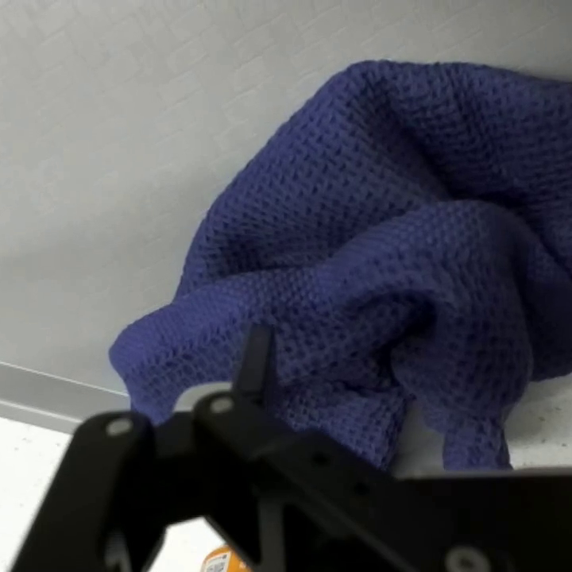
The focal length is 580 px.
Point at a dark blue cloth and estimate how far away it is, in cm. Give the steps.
Location: (478, 205)
Endpoints: (415, 399), (468, 64)
Size in the image = √((468 − 415)² + (399 − 64)²) = 339 px
True size ≈ 11.8 cm
Distance = focal length × true size / size in the image = 580 × 11.8 / 339 = 20.2 cm
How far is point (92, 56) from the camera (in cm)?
21.3
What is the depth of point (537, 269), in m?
0.21
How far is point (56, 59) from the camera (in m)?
0.21
